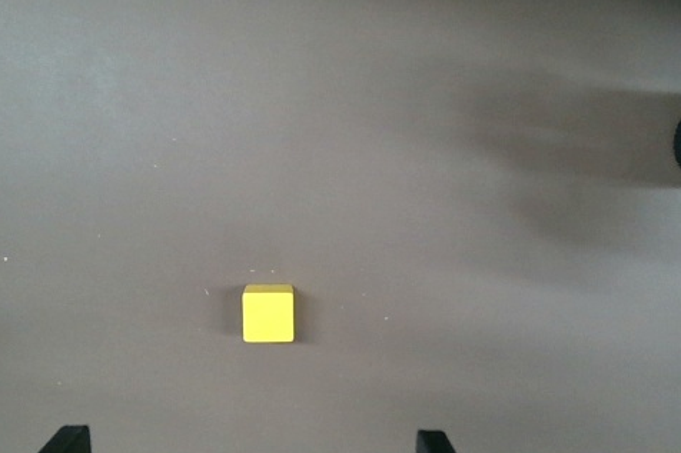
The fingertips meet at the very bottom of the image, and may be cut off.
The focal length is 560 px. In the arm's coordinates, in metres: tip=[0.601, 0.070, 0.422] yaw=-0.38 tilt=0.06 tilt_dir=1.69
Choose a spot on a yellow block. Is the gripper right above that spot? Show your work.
Yellow block: at (268, 305)
Going straight down, the gripper lands at: (292, 272)
Error right in the image ≈ -0.023 m
Error up in the image ≈ -0.026 m
Image right, in the arm's axes = (cos(yaw), sin(yaw)) = (cos(-0.38), sin(-0.38)) = (0.929, -0.371)
Image up, in the arm's axes = (-sin(yaw), cos(yaw)) = (0.371, 0.929)
Move = error right × image right + error up × image up = -0.023 × (0.929, -0.371) + (-0.026) × (0.371, 0.929) = (-0.031, -0.016) m
New position = tip + move = (0.601, 0.070) + (-0.031, -0.016) = (0.570, 0.054) m
Distance to move = √((-0.031)² + (-0.016)²) = 0.035 m
Lined up (within 0.02 m)? 0.035 ≥ 0.02, so no
